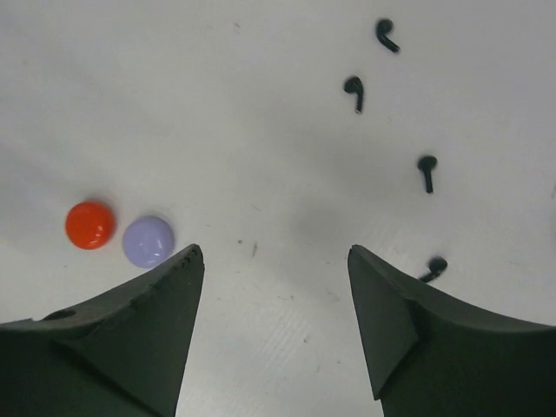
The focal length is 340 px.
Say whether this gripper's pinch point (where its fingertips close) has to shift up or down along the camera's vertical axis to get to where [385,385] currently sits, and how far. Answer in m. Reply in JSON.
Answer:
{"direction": "down", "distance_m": 0.034}

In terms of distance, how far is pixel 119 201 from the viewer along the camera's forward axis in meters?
0.346

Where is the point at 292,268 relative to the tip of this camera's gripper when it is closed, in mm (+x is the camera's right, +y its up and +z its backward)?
(14, -36, -170)

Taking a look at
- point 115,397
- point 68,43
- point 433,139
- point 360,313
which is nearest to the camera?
point 115,397

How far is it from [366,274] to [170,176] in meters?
0.264

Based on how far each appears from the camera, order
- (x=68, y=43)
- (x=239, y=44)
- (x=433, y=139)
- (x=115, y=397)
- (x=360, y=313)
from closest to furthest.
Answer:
(x=115, y=397), (x=360, y=313), (x=433, y=139), (x=239, y=44), (x=68, y=43)

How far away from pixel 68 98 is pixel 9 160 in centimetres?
9.7

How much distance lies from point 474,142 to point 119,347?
312 mm

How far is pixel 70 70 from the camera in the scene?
0.351 m

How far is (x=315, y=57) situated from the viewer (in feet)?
1.018

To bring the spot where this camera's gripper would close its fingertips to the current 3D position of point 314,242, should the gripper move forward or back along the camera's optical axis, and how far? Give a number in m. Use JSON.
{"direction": "forward", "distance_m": 0.166}

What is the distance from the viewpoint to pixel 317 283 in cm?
31.6

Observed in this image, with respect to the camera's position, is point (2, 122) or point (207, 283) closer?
point (207, 283)

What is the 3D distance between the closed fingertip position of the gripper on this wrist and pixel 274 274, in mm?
179

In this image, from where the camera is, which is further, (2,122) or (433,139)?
(2,122)

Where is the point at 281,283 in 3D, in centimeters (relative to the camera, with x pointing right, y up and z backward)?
(0.2, -6.9, -32.2)

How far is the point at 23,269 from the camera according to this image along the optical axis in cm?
36.7

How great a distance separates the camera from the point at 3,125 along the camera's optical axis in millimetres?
366

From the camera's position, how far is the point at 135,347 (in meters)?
0.078

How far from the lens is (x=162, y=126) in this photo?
336mm

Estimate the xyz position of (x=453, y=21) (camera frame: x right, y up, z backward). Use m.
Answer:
(0.151, 0.165, -0.291)

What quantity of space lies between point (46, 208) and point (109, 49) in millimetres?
180

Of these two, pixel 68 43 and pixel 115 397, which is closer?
pixel 115 397

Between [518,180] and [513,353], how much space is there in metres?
0.297

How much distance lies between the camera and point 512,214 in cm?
28.8

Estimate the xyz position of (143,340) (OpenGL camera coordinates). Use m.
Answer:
(-0.034, -0.032, -0.083)

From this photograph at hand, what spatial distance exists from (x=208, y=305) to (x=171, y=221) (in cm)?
9.1
